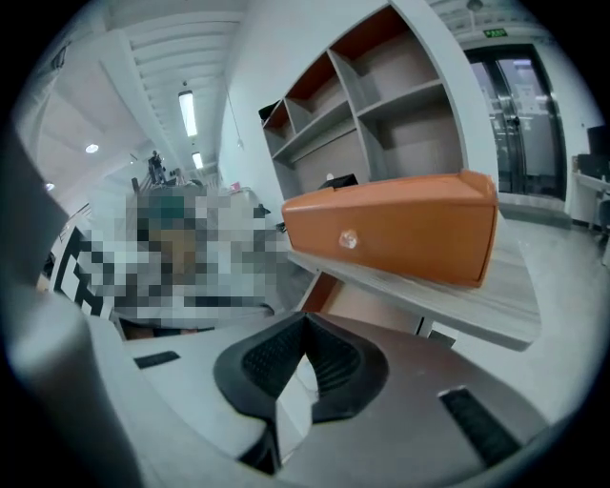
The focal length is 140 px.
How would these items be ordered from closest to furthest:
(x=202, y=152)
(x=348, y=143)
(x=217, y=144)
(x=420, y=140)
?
(x=420, y=140) → (x=348, y=143) → (x=217, y=144) → (x=202, y=152)

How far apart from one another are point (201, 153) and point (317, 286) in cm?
506.4

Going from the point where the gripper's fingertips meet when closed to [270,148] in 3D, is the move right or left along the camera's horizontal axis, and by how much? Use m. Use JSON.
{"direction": "left", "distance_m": 0.212}

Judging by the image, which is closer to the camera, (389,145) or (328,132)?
(389,145)

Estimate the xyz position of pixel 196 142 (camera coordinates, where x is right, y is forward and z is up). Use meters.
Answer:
(-2.715, 2.634, 2.456)

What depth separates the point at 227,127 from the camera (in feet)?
5.617

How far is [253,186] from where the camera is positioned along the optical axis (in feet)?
5.713

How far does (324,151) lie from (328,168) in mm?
88

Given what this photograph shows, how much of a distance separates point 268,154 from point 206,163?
4378 millimetres

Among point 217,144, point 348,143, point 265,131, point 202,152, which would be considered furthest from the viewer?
point 202,152

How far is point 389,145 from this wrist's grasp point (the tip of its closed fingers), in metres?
0.559

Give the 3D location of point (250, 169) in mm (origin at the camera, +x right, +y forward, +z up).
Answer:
(-678, 1581, 877)

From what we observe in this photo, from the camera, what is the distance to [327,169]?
0.676 metres

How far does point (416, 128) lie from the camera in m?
0.301

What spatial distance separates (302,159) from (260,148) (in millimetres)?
639

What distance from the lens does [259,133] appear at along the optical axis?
1043mm

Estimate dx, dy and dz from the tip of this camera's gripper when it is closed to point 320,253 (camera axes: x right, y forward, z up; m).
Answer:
(0.029, 0.102, 0.035)

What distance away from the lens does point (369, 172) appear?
1.253 feet

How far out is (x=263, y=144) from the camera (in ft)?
3.513

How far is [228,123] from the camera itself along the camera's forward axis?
161.5cm

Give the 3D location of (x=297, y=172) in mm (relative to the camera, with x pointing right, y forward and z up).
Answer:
(-50, 874, 440)

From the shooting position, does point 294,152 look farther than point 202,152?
No

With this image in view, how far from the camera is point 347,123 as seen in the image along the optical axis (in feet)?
1.526

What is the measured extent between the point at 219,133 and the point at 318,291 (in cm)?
348.0

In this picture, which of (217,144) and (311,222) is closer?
(311,222)

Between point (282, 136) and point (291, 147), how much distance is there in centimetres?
22.0
